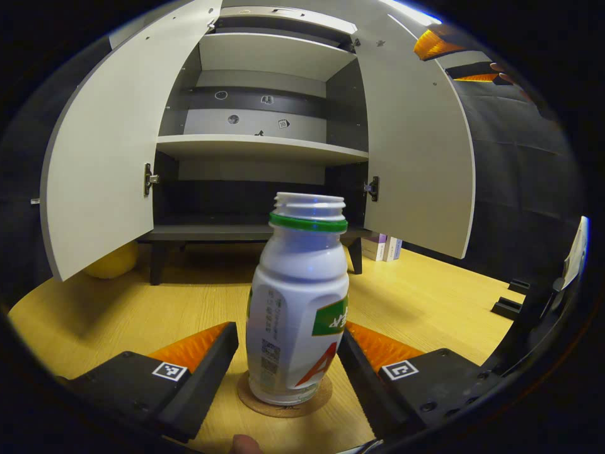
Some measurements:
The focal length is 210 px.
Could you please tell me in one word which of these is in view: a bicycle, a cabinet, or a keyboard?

Cabinet

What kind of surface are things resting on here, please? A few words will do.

A light wood-look surface

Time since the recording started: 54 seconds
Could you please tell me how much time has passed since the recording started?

54 seconds have passed since the recording started.

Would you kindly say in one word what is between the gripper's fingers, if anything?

Bottle

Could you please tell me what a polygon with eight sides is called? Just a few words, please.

It's an octagon

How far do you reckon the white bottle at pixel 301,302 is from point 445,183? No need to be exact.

298 millimeters.

